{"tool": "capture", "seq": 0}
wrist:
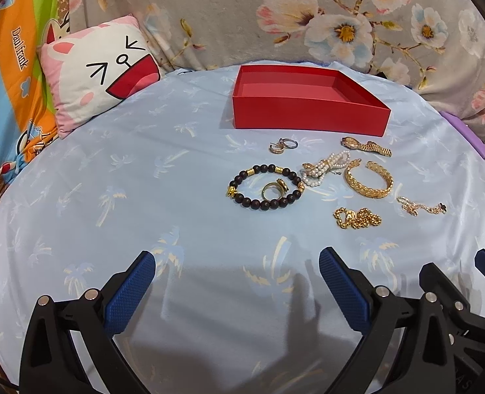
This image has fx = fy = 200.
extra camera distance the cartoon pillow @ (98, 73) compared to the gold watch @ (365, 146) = 4.4 inches
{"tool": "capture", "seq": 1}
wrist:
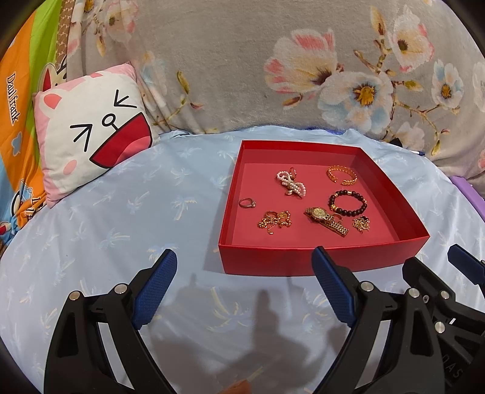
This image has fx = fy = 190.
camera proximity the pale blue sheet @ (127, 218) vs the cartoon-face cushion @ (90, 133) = The pale blue sheet
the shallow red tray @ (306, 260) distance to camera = 6.0 inches
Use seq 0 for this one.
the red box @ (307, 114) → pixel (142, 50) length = 21.0 inches
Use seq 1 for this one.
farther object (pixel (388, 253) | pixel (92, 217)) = Pixel (92, 217)
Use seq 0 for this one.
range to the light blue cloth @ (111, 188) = 7.9 inches
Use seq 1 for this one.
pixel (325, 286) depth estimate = 3.3 inches
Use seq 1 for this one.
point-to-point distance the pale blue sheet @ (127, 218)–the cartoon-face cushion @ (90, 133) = 10.3 inches
